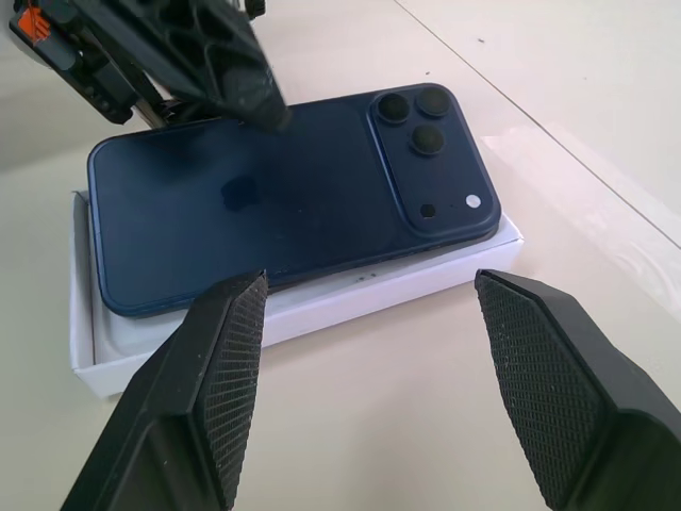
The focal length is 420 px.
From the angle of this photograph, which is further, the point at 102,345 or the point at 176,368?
the point at 102,345

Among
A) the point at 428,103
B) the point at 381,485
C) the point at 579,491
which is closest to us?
the point at 579,491

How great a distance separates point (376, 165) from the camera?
17.2 cm

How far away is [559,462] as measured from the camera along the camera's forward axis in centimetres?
6.6

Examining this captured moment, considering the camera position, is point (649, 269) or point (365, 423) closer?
point (365, 423)

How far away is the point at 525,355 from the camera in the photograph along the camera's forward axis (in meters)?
0.076

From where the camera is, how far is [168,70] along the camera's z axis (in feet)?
0.336

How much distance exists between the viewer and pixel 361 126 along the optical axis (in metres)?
0.178

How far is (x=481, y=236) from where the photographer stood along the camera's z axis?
0.557ft

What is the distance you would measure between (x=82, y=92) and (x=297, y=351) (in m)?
0.133

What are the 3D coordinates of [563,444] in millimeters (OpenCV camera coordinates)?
(36, 30, 65)

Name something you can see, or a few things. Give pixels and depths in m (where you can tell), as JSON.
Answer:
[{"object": "dark blue phone", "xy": [288, 191]}, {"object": "shallow white box", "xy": [319, 303], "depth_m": 0.154}]

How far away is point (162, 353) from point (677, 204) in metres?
0.266

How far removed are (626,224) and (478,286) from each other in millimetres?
162

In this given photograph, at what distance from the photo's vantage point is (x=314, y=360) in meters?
0.161

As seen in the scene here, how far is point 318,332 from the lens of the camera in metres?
0.168

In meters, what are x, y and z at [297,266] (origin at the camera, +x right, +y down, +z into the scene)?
(-0.014, 0.004, 0.153)

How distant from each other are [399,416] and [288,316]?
52 millimetres
